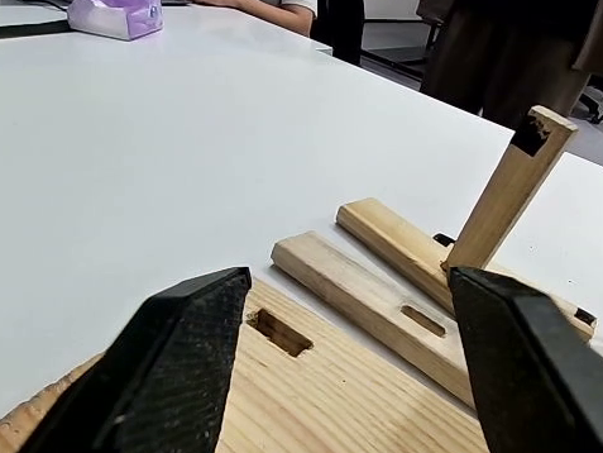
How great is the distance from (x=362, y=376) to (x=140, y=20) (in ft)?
2.119

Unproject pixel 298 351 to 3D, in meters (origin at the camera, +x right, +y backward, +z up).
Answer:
(-0.001, -0.193, -0.064)

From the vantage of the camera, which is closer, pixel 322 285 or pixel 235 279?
pixel 235 279

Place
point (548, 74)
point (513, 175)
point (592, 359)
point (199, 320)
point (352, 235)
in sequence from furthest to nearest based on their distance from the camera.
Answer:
point (548, 74), point (352, 235), point (513, 175), point (199, 320), point (592, 359)

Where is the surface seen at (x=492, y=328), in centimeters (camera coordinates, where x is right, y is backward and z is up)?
(3.7, -7.0, -2.0)

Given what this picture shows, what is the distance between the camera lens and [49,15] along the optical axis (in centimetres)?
65.9

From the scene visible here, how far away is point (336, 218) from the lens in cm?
30.8

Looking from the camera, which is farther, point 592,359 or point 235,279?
point 235,279

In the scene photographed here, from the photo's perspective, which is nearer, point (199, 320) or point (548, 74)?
point (199, 320)

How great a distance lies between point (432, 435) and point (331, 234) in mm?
170

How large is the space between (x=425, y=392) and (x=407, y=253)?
104 mm

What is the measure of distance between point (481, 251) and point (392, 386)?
0.097 metres

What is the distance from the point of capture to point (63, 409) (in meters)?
0.055

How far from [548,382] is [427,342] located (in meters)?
0.159

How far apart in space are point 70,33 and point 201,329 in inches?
27.87

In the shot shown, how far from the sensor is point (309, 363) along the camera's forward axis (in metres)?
0.179

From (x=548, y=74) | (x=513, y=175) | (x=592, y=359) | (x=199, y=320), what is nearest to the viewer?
(x=592, y=359)

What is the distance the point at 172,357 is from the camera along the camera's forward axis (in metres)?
0.064

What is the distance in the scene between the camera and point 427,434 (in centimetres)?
15.8

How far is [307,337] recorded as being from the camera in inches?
7.57

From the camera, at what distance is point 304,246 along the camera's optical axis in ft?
0.818

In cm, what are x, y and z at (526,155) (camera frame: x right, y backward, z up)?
(11.7, -19.3, 3.7)

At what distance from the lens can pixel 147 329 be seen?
0.216ft
